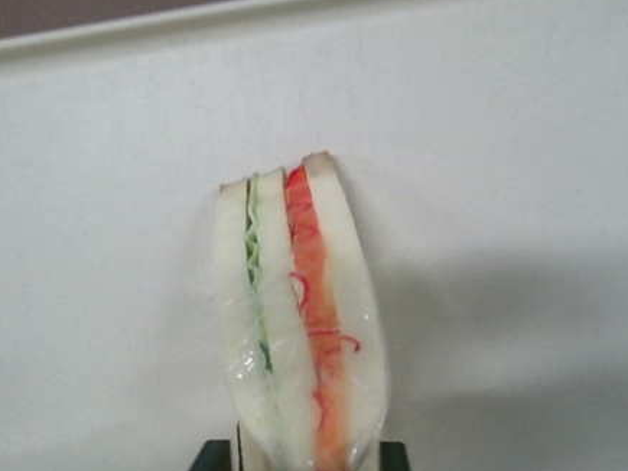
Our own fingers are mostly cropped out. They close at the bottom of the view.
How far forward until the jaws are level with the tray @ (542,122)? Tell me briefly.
Close to 73 millimeters.

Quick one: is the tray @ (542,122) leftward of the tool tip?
nope

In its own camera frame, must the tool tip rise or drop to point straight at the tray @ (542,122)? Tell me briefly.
The gripper should go up.

